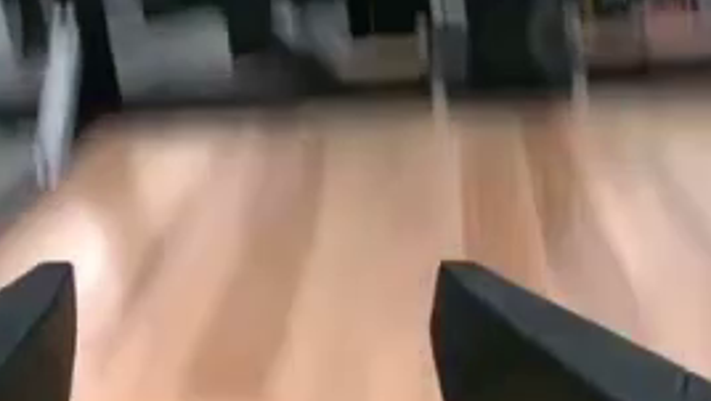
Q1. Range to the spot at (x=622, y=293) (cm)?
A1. Looks like 47.3 cm.

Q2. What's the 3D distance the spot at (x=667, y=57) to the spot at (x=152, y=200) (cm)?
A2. About 44.2 cm apart.

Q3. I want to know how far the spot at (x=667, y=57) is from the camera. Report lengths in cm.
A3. Approximately 76.6 cm.

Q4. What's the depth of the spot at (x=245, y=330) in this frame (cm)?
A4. Looks like 46.1 cm.

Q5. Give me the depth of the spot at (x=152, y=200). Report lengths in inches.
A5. About 24.9 in from the camera.

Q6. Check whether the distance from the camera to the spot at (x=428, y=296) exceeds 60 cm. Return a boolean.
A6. false

